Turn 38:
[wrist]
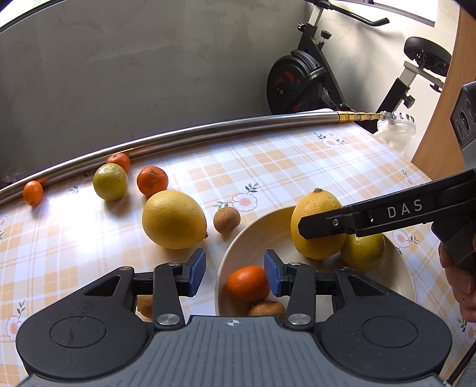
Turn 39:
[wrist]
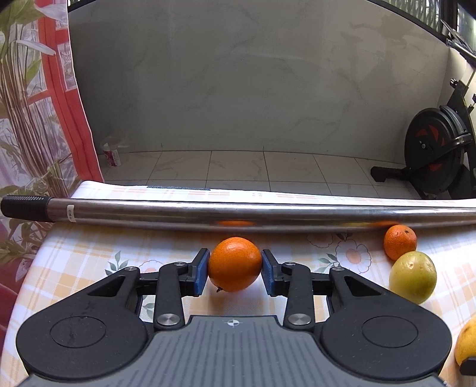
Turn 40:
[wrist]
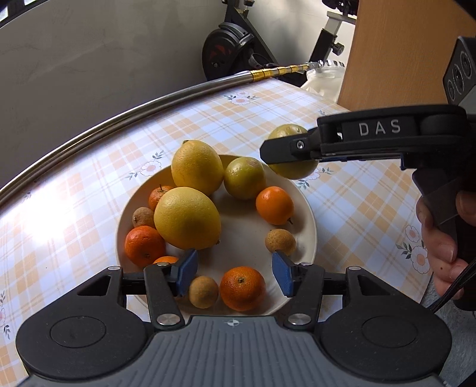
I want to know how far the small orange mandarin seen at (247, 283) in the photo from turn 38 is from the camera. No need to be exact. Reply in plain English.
It's roughly 6 in from the lens.
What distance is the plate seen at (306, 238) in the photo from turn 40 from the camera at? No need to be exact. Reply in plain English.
Looks like 8 in.
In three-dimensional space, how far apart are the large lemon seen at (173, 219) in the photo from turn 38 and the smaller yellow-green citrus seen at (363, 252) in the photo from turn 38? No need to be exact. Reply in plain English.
They're about 7 in apart.
